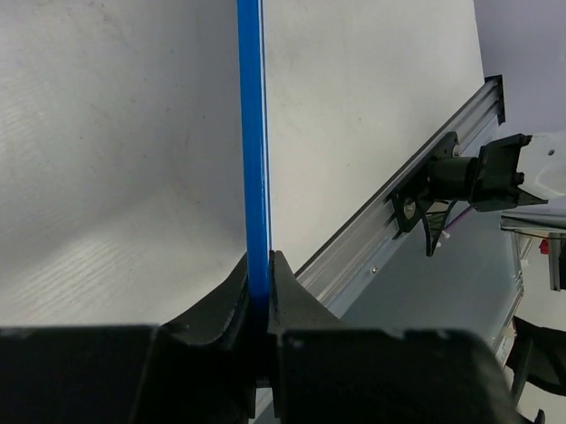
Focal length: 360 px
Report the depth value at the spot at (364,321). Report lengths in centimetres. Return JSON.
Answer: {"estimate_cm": 46}
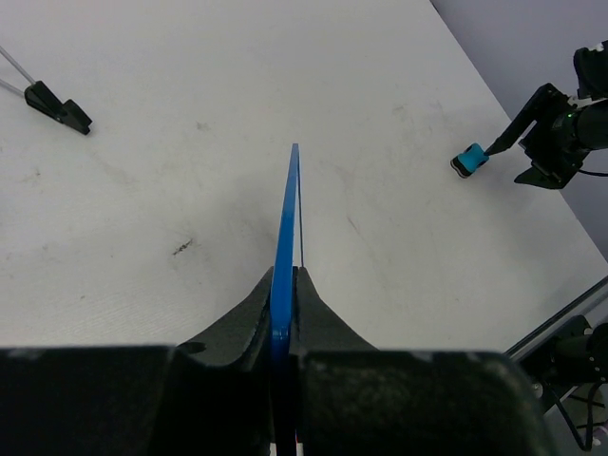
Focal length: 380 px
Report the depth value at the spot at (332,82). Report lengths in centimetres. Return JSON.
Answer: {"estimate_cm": 60}
